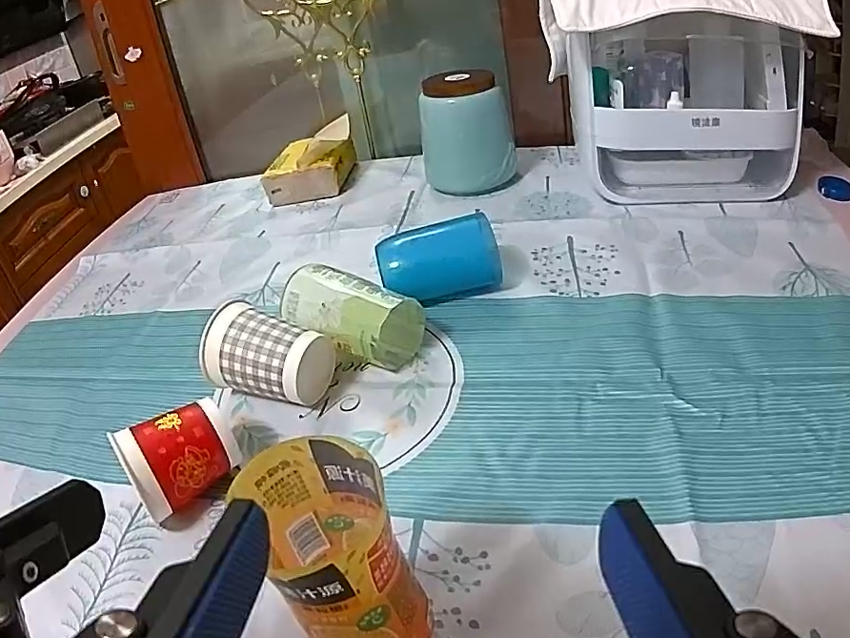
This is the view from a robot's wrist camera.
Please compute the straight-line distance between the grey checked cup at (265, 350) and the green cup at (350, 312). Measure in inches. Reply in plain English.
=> approx 2.8 in
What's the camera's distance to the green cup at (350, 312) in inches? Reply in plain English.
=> Roughly 17.1 in.
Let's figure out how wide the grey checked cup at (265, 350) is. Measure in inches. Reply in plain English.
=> Probably around 2.4 in.
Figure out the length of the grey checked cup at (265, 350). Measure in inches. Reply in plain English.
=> I make the grey checked cup at (265, 350) about 4.3 in.
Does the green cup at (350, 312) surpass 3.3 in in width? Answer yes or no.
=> No.
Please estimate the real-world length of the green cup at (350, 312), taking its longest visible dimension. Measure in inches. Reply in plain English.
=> Looks like 4.7 in.
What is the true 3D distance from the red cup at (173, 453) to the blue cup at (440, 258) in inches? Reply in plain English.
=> ~10.5 in
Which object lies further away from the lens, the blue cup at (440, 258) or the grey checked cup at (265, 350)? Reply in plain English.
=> The more distant is the blue cup.
